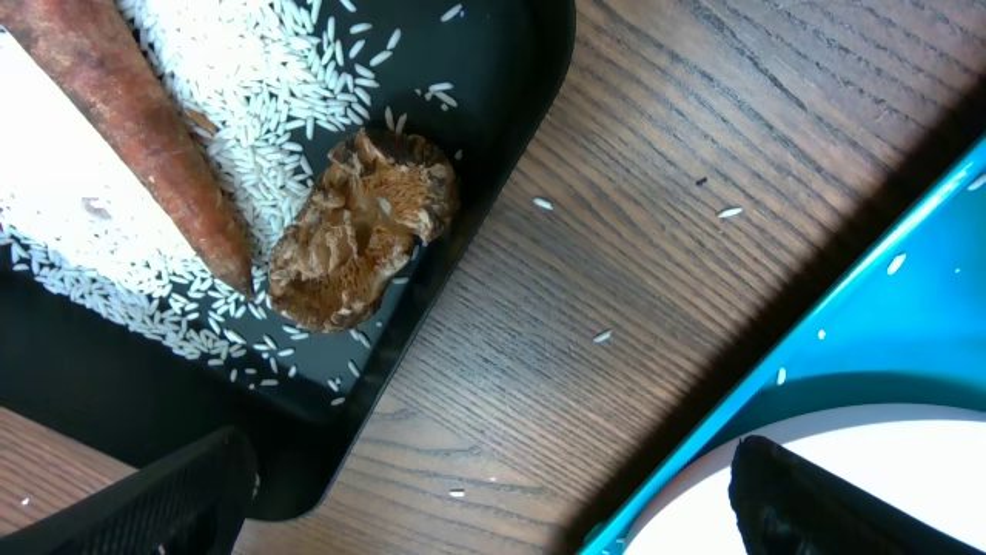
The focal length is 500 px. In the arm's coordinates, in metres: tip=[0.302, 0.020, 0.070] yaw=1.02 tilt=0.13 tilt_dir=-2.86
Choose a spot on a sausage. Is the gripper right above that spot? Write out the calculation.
Sausage: at (73, 36)
Where the gripper would land: (514, 296)
Gap right in the image ≈ -0.112 m
Gap up in the image ≈ 0.077 m
Image right, in the arm's axes = (cos(yaw), sin(yaw)) = (cos(1.02), sin(1.02)) = (0.523, 0.852)
Image up, in the arm's axes = (-sin(yaw), cos(yaw)) = (-0.852, 0.523)
Move = gap right × image right + gap up × image up = -0.112 × (0.523, 0.852) + 0.077 × (-0.852, 0.523) = (-0.124, -0.055) m
New position = tip + move = (0.302, 0.020) + (-0.124, -0.055) = (0.178, -0.035) m
Length of the move = √((-0.124)² + (-0.055)²) = 0.136 m
Lined up (within 0.02 m)? 0.136 ≥ 0.02, so no
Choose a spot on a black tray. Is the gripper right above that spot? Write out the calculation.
Black tray: at (97, 383)
Where the gripper would land: (514, 296)
Gap right in the image ≈ -0.141 m
Gap up in the image ≈ -0.030 m
Image right, in the arm's axes = (cos(yaw), sin(yaw)) = (cos(1.02), sin(1.02)) = (0.523, 0.852)
Image up, in the arm's axes = (-sin(yaw), cos(yaw)) = (-0.852, 0.523)
Move = gap right × image right + gap up × image up = -0.141 × (0.523, 0.852) + (-0.030) × (-0.852, 0.523) = (-0.048, -0.136) m
New position = tip + move = (0.302, 0.020) + (-0.048, -0.136) = (0.254, -0.116) m
Length of the move = √((-0.048)² + (-0.136)²) = 0.144 m
Lined up (within 0.02 m)? 0.144 ≥ 0.02, so no
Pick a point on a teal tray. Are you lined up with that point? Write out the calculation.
Teal tray: at (885, 346)
Where the gripper would land: (514, 296)
Gap right in the image ≈ 0.118 m
Gap up in the image ≈ -0.009 m
Image right, in the arm's axes = (cos(yaw), sin(yaw)) = (cos(1.02), sin(1.02)) = (0.523, 0.852)
Image up, in the arm's axes = (-sin(yaw), cos(yaw)) = (-0.852, 0.523)
Move = gap right × image right + gap up × image up = 0.118 × (0.523, 0.852) + (-0.009) × (-0.852, 0.523) = (0.069, 0.096) m
New position = tip + move = (0.302, 0.020) + (0.069, 0.096) = (0.371, 0.116) m
Length of the move = √(0.069² + 0.096²) = 0.118 m
Lined up (within 0.02 m)? 0.118 ≥ 0.02, so no
